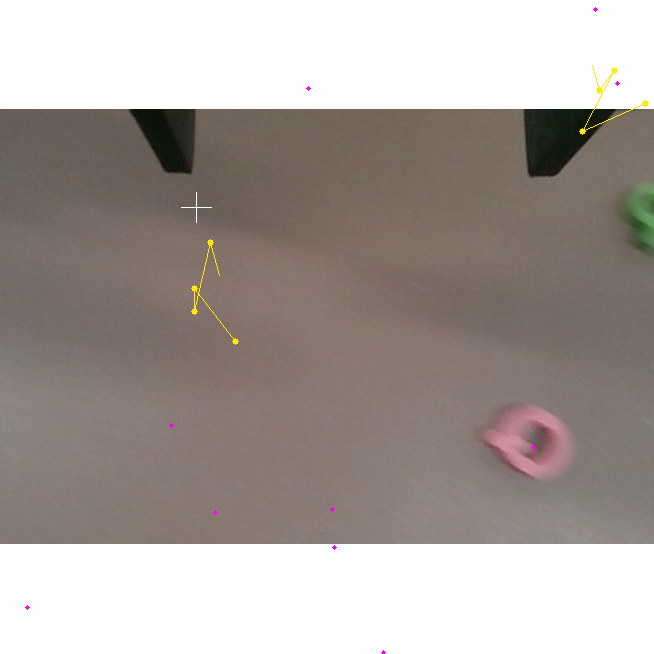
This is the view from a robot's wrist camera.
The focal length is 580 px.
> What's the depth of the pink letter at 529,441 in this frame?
285 mm.
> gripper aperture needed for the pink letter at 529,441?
41 mm.
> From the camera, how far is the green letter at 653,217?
301 mm.
